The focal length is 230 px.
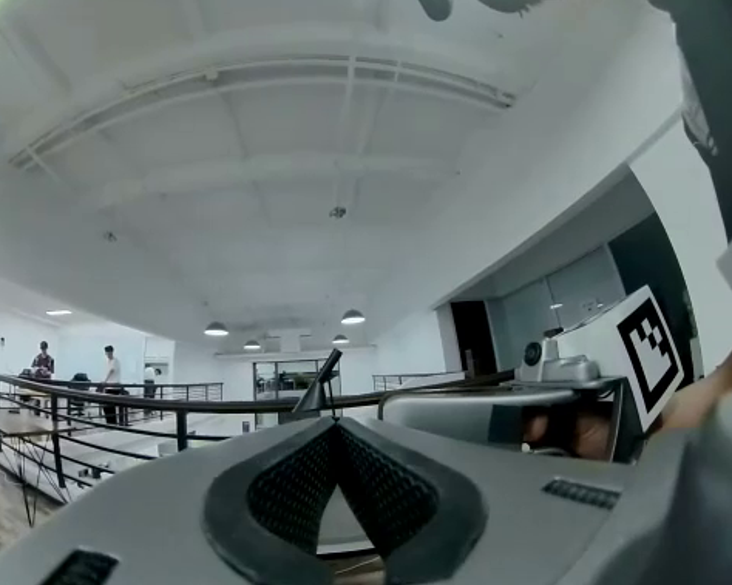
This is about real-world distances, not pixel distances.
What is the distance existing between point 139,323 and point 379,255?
530.8cm

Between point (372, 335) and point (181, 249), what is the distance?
574.0cm

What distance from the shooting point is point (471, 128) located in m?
2.422

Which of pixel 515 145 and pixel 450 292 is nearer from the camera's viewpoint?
pixel 515 145

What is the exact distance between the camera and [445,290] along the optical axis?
12.128ft

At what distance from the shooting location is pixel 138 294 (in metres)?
3.334

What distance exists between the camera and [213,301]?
5590mm

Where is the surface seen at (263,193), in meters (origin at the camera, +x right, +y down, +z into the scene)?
(-1.420, -1.423, 2.981)

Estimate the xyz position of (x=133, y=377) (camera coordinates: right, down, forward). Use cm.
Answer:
(-579.5, 210.2, 397.3)

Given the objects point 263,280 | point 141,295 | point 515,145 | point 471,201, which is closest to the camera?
point 515,145

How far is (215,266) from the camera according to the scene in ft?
14.223

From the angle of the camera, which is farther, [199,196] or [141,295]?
[141,295]

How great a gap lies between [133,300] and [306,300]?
422.7cm

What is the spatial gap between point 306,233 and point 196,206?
186.9 centimetres

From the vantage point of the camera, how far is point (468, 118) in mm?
2274

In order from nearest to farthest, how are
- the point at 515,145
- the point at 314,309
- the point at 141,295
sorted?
1. the point at 515,145
2. the point at 141,295
3. the point at 314,309

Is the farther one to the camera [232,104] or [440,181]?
[440,181]

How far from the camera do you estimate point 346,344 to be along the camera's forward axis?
721.0cm

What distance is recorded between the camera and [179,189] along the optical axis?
2480 millimetres

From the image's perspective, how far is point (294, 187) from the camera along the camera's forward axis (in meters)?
3.004

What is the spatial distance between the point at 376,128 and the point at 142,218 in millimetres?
3699

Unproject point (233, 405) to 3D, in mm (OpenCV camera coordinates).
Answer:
(-825, 716, 1236)

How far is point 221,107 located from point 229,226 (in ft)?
6.783
